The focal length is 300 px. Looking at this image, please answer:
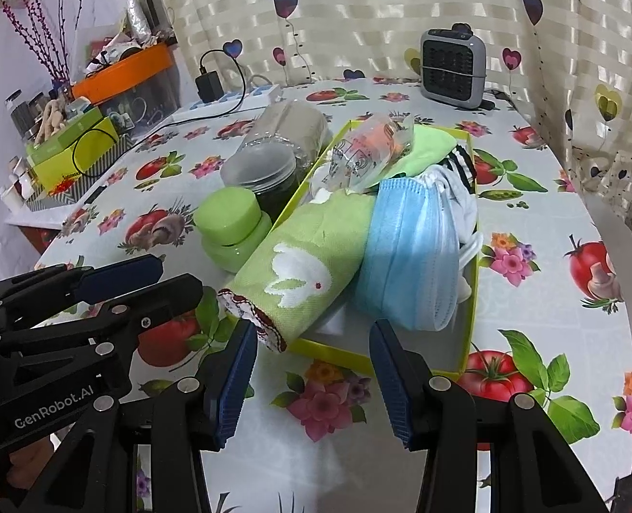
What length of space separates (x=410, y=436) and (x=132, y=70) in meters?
0.787

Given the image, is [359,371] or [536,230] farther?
[536,230]

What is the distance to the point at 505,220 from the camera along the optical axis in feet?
0.779

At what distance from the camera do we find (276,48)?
550 millimetres

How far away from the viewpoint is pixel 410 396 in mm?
74

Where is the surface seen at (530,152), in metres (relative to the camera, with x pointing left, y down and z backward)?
(-0.291, -0.138, -0.305)

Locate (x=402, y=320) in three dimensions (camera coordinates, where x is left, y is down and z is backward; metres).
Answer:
(-0.047, 0.034, -0.152)

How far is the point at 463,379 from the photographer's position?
159 millimetres

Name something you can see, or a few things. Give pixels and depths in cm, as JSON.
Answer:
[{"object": "white rabbit", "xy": [303, 267], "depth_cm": 15.9}, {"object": "yellow-green box", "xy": [337, 355], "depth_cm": 17.1}, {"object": "crinkly plastic packet", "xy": [363, 154], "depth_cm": 18.4}, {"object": "green lidded jar", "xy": [231, 229], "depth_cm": 20.4}]

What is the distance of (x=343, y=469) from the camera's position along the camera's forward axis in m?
0.137

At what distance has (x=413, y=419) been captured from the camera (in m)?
0.068

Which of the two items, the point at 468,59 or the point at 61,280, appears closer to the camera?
the point at 61,280

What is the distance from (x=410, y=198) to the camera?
15.8 centimetres

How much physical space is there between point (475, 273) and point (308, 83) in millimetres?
607

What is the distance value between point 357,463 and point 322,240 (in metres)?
0.135

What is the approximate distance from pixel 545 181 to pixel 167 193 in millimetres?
490

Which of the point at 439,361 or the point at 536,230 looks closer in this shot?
the point at 439,361

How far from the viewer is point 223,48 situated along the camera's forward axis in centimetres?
54.8
